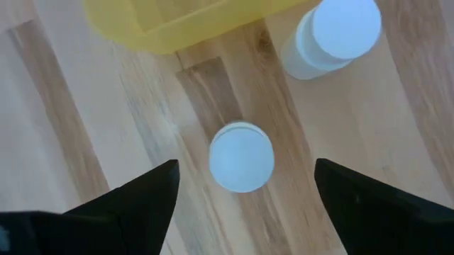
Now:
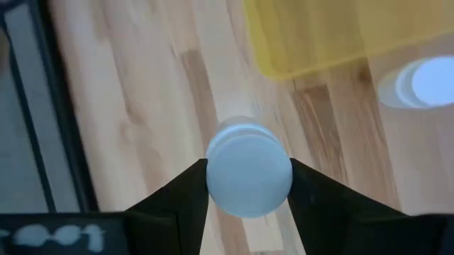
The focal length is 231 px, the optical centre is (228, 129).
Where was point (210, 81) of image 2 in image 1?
[62, 69]
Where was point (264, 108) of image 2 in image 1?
[144, 99]
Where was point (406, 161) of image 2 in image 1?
[326, 143]
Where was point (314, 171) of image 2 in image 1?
on the gripper
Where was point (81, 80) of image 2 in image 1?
out of view
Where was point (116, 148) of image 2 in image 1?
out of view
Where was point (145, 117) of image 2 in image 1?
out of view
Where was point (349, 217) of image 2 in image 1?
on the gripper
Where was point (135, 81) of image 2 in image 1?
out of view
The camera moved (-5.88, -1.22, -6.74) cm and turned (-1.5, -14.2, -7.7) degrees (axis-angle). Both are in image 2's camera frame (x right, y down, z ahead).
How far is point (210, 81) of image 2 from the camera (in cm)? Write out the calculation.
Same point in image 1: (62, 69)
Lens distortion: small
With the camera's turn undone = (62, 69) rotated by (1.5, 14.2, 7.7) degrees = (144, 55)
Shift in x = 144 - 210 = -66 px
Pixels from centre = 144 - 228 = -84 px
Depth = (focal length * move right - pixels from centre * move ahead) / shift = (231 * (-5.88) - (-84) * (-6.74)) / (-66) = (-1358.28 - 566.16) / (-66) = -1924.44 / (-66) = 29.2 cm
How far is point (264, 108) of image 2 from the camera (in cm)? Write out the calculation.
Same point in image 1: (144, 99)
Lens distortion: small
With the camera's turn undone = (144, 99) rotated by (1.5, 14.2, 7.7) degrees = (209, 88)
Shift in x = 209 - 264 = -55 px
Pixels from centre = 209 - 228 = -19 px
Depth = (focal length * move right - pixels from centre * move ahead) / shift = (231 * (-5.88) - (-19) * (-6.74)) / (-55) = (-1358.28 - 128.06) / (-55) = -1486.34 / (-55) = 27.0 cm
